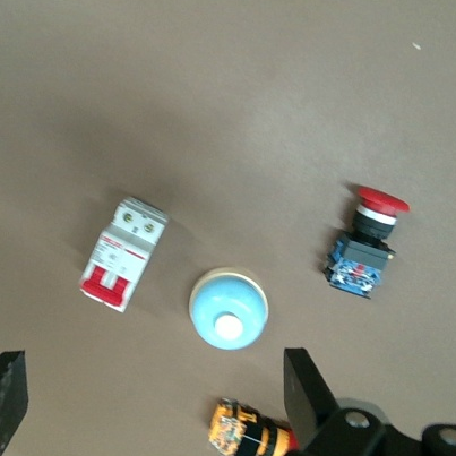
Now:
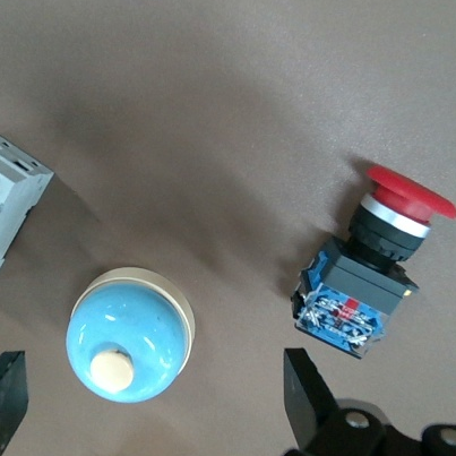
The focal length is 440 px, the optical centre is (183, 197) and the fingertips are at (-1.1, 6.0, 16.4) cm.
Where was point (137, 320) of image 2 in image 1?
[237, 296]
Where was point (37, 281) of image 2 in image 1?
[161, 284]
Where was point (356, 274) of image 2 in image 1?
[360, 250]
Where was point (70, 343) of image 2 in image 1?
[195, 317]
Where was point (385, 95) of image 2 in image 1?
[361, 146]
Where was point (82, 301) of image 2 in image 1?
[198, 291]
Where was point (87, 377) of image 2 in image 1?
[210, 336]
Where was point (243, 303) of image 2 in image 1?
[295, 279]
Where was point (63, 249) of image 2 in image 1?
[178, 262]
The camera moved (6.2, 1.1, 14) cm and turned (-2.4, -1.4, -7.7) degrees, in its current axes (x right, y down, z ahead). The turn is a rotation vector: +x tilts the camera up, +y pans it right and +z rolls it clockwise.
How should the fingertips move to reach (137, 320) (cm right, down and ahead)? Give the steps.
In image 1: (237, 296)
Lens distortion: small
Corrected for the turn = (237, 296) rotated by (2.4, 1.4, 7.7) degrees = (235, 284)
Disparity in x = 235 - 137 = 98 px
Pixels from centre = 235 - 183 = 52 px
Depth = (focal length * move right - pixels from centre * move ahead) / disparity = (440 * 6.2 - 52 * 14) / 98 = (2728 - 728) / 98 = 2000 / 98 = 20.4 cm
Right of the camera = (x - centre x) * depth / focal length = (137 - 183) * 20.4 / 440 = -2.1 cm
Down from the camera = (y - centre y) * depth / focal length = (320 - 197) * 20.4 / 440 = 5.7 cm
Offset = (right, down, depth) - fingertips = (-2.1, 5.7, 20.4) - (-1.1, 6.0, 16.4) = (-1.0, -0.3, 4.0) cm
Would the fingertips close on that exact spot? no
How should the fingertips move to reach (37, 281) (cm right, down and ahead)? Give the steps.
In image 1: (161, 284)
Lens distortion: small
Corrected for the turn = (161, 284) rotated by (2.4, 1.4, 7.7) degrees = (162, 262)
Disparity in x = 162 - 37 = 125 px
Pixels from centre = 162 - 183 = -21 px
Depth = (focal length * move right - pixels from centre * move ahead) / disparity = (440 * 6.2 - (-21) * 14) / 125 = (2728 - (-294)) / 125 = 3022 / 125 = 24.2 cm
Right of the camera = (x - centre x) * depth / focal length = (37 - 183) * 24.2 / 440 = -8.0 cm
Down from the camera = (y - centre y) * depth / focal length = (281 - 197) * 24.2 / 440 = 4.6 cm
Offset = (right, down, depth) - fingertips = (-8.0, 4.6, 24.2) - (-1.1, 6.0, 16.4) = (-6.9, -1.4, 7.8) cm
Would the fingertips close on that exact spot? no
